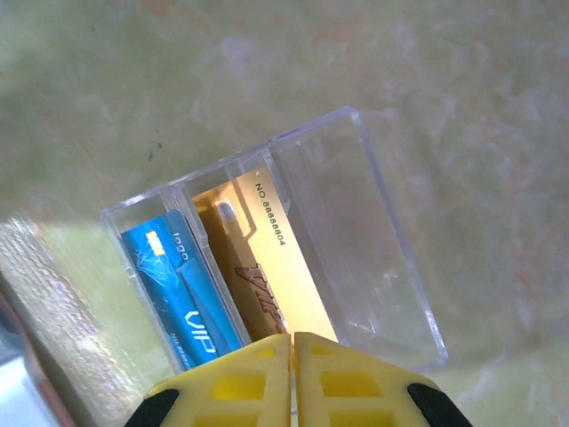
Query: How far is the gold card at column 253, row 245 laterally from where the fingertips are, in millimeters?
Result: 15 millimeters to the left
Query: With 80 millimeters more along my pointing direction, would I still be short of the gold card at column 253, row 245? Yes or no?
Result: no
